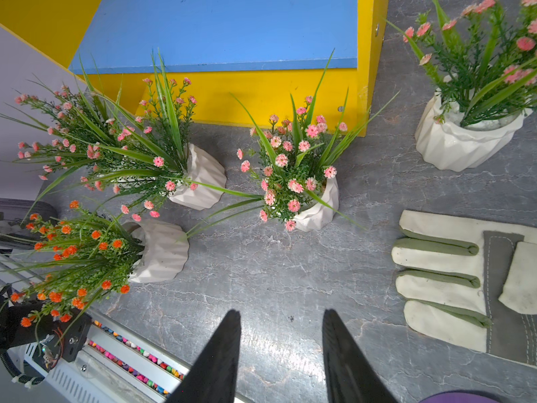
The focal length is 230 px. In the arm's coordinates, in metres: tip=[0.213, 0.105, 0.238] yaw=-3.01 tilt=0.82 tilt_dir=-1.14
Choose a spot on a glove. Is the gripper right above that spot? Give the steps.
Glove: pixel (477, 278)
Spot straight below the gripper: (331, 291)
Offset right in the image: about 0.162 m
Offset up in the image: about 0.016 m
Image right, in the arm's axes = (cos(yaw), sin(yaw)) = (cos(-3.01), sin(-3.01)) = (-0.991, -0.131)
Image up, in the arm's axes = (-sin(yaw), cos(yaw)) = (0.131, -0.991)
Move = offset right * image right + offset up * image up = 0.162 * (-0.991, -0.131) + 0.016 * (0.131, -0.991) = (-0.158, -0.037) m
Target = tip + move = (0.213, 0.105) + (-0.158, -0.037) = (0.055, 0.068) m
Length of the move = sqrt((-0.158)^2 + (-0.037)^2) = 0.162 m
Lined up (within 0.02 m)? 0.162 >= 0.02, so no
